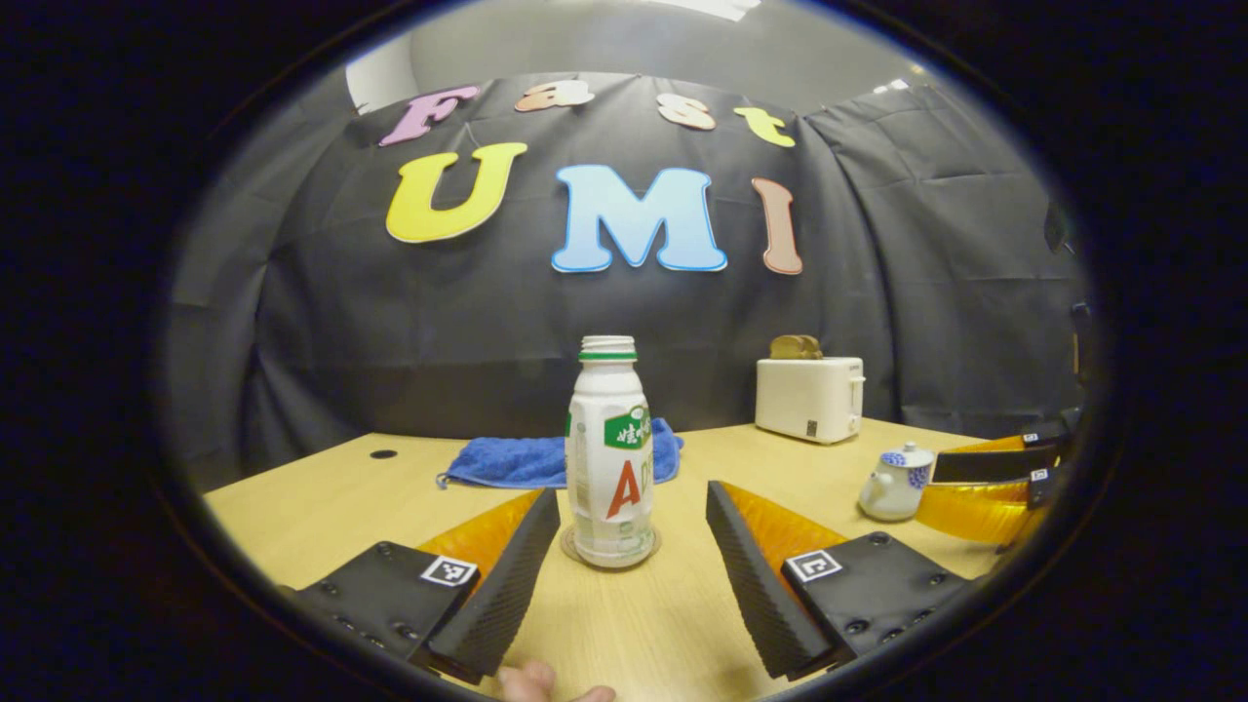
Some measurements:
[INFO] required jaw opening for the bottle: 0.058 meters
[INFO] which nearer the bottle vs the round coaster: the bottle
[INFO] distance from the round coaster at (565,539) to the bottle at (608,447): 0.147 meters
